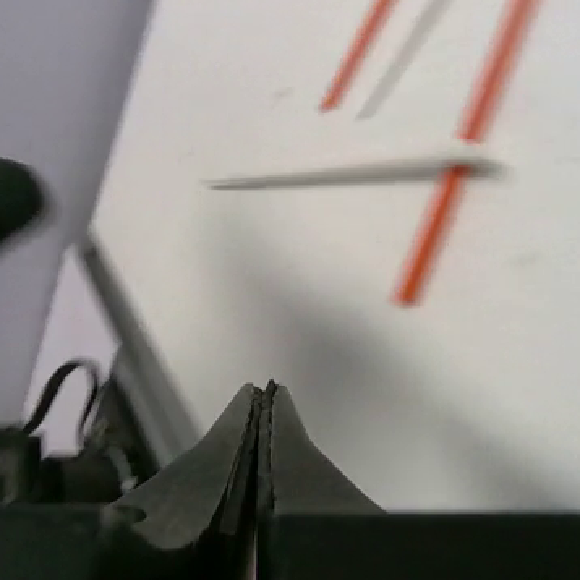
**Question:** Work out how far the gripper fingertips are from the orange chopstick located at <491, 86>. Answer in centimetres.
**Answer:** Roughly 17.0 centimetres.

